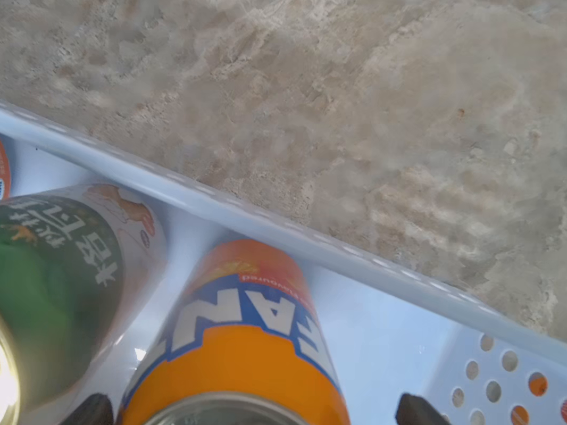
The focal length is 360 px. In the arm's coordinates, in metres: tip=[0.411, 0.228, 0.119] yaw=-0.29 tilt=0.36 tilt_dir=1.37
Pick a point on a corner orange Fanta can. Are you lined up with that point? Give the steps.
Corner orange Fanta can: at (232, 421)
Going straight down, the gripper lands at: (256, 409)
Offset right in the image ≈ -0.004 m
Offset up in the image ≈ 0.008 m (measured in the arm's xy plane; from this camera angle, the point appears below the landing spot)
Image right, in the arm's axes = (cos(yaw), sin(yaw)) = (cos(-0.29), sin(-0.29)) = (0.958, -0.286)
Image up, in the arm's axes = (-sin(yaw), cos(yaw)) = (0.286, 0.958)
Move = offset right * image right + offset up * image up = -0.004 * (0.958, -0.286) + 0.008 * (0.286, 0.958) = (-0.002, 0.009) m
New position = tip + move = (0.411, 0.228) + (-0.002, 0.009) = (0.409, 0.237) m
Length of the move = sqrt((-0.002)^2 + 0.009^2) = 0.009 m
Lined up (within 0.02 m)? 0.009 < 0.02, so yes
